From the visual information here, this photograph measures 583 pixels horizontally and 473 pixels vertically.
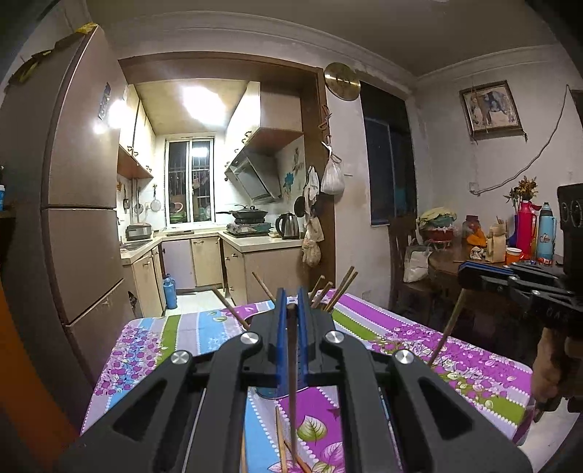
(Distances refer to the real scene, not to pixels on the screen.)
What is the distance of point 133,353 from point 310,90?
1.858 m

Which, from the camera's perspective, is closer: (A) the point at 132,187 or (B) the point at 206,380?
(B) the point at 206,380

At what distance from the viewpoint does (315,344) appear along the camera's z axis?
0.077m

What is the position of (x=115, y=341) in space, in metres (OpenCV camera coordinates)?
(-0.717, 0.408, 0.621)

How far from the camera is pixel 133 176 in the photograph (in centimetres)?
237.8

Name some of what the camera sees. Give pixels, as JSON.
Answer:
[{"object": "dark side table", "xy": [474, 262]}, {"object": "wooden chopstick", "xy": [292, 368]}]

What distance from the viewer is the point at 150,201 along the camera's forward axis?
2766 millimetres

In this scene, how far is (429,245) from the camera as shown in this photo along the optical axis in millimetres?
1736

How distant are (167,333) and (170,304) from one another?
2.112 metres

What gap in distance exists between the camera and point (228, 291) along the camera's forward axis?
2742mm

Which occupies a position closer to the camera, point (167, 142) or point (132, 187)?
point (132, 187)

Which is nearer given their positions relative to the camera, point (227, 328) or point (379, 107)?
point (227, 328)

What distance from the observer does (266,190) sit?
2.203 m

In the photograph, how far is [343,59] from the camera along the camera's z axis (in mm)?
1417

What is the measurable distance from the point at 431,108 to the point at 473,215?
1242 millimetres

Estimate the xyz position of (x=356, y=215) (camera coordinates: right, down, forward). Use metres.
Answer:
(0.463, -0.183, 1.580)

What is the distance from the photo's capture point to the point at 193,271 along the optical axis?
2.751 m

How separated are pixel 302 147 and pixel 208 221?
215.2cm
